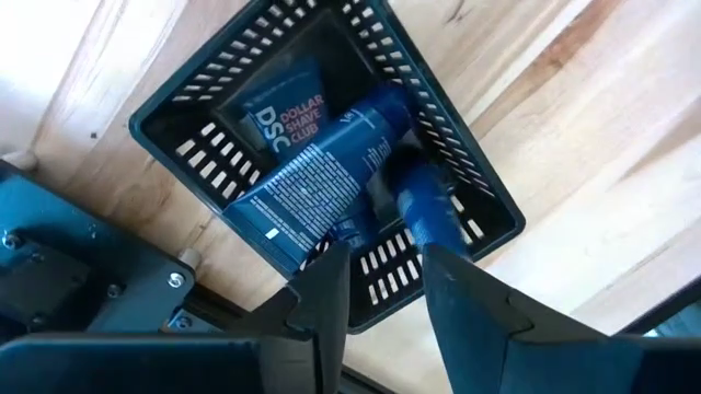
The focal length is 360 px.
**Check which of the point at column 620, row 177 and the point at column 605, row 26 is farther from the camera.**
The point at column 620, row 177 lies farther out.

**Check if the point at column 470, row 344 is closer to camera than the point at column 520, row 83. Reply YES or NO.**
YES

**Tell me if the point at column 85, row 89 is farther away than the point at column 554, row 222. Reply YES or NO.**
NO

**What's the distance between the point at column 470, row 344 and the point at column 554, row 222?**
Roughly 21.2 centimeters in a straight line.

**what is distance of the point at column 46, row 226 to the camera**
19.1 centimeters from the camera.

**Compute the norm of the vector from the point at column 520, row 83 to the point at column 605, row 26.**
Somewhere around 5.2 centimeters.

